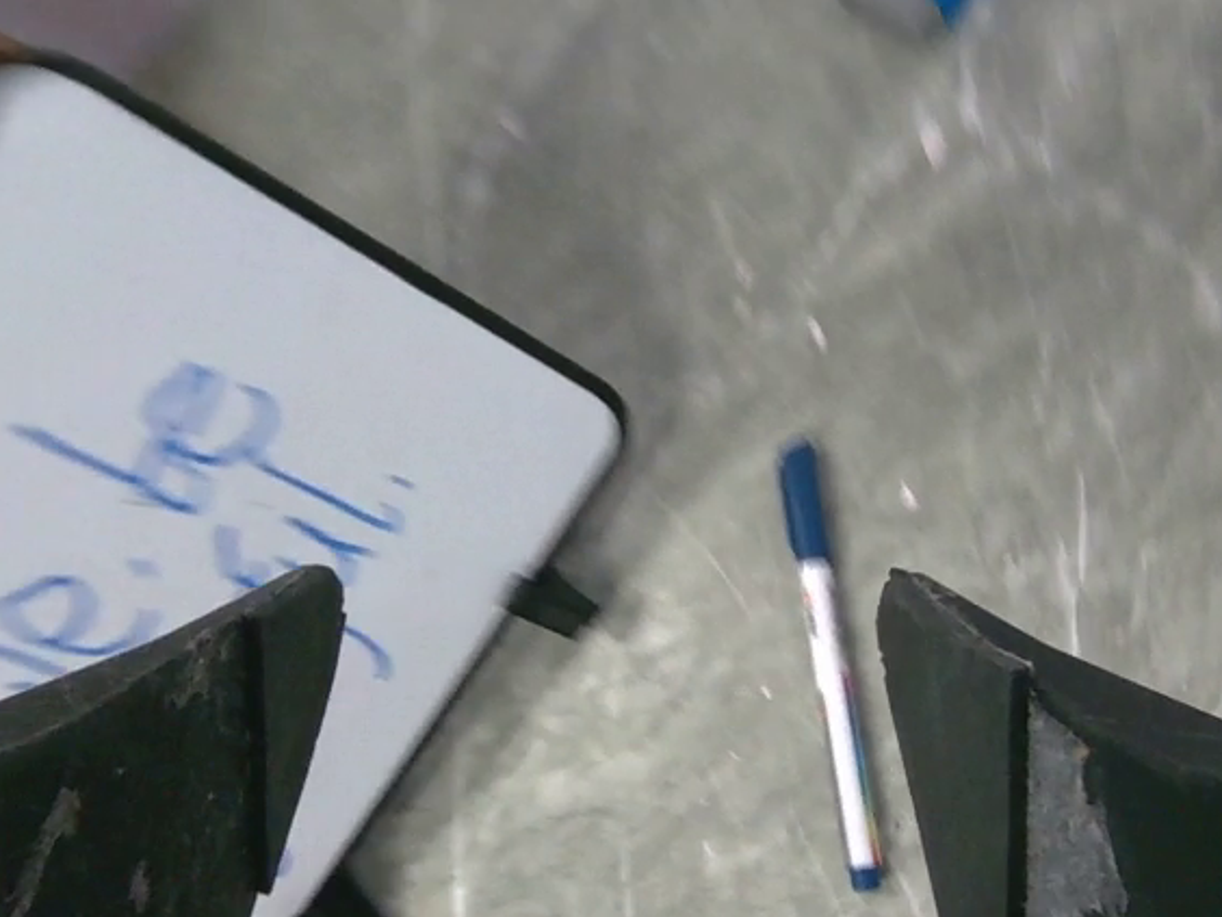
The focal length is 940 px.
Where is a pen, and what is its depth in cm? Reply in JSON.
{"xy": [800, 473], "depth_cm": 31.4}
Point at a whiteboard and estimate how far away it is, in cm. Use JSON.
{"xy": [167, 402], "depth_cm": 28.2}
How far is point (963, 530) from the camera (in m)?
0.292
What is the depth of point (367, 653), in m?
0.329
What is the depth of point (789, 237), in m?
0.341
